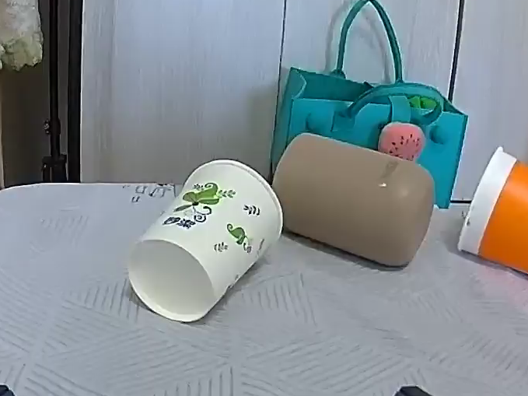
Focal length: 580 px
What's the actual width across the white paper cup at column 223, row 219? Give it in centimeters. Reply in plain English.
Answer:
To grasp the white paper cup at column 223, row 219, the gripper must open about 5.4 cm.
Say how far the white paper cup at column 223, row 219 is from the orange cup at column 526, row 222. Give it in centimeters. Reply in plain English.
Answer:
The segment joining the white paper cup at column 223, row 219 and the orange cup at column 526, row 222 has a length of 23.4 cm.
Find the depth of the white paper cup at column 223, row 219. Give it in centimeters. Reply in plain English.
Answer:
Looking through the camera, the white paper cup at column 223, row 219 is about 31.2 cm away.
